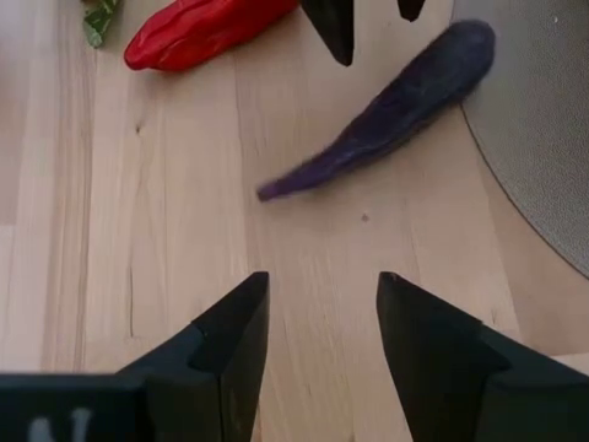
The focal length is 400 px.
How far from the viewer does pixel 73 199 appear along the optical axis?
243 millimetres

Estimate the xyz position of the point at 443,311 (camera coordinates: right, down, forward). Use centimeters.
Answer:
(3.0, 1.8, 8.1)

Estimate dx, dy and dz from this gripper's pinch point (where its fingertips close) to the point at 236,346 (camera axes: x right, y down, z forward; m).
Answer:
(-0.019, 0.002, -0.044)

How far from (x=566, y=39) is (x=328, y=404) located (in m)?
0.267

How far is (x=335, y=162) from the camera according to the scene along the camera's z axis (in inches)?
8.96

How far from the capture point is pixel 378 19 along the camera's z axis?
269 mm

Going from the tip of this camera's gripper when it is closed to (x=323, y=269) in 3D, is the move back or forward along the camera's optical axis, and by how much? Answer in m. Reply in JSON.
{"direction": "forward", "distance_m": 0.115}

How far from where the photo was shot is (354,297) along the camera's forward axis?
21.9 centimetres

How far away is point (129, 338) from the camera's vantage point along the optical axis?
21.9cm

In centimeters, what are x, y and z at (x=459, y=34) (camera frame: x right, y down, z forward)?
(10.4, -11.7, 25.1)

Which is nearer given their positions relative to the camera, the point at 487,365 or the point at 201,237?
the point at 487,365

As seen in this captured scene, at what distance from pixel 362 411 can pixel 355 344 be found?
33 mm

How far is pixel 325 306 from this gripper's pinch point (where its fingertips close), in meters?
0.113

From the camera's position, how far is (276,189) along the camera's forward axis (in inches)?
9.09

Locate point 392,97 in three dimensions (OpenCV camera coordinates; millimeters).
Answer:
(58, -73, 238)

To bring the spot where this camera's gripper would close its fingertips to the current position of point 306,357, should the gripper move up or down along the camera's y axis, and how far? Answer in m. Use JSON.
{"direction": "down", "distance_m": 0.054}

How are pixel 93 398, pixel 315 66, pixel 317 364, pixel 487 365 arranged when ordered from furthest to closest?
pixel 315 66
pixel 317 364
pixel 487 365
pixel 93 398

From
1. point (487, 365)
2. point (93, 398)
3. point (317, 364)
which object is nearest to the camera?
point (93, 398)

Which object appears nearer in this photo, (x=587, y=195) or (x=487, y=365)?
(x=487, y=365)

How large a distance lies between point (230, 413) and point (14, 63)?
1.034 feet

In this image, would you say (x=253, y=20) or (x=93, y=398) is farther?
(x=253, y=20)

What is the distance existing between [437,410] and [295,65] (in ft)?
0.763

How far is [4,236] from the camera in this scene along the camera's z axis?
0.238 meters

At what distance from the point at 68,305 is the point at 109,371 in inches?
1.80

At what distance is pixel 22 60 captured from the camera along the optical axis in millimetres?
275

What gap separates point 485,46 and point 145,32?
0.211 m

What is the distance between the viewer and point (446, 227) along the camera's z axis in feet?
0.748
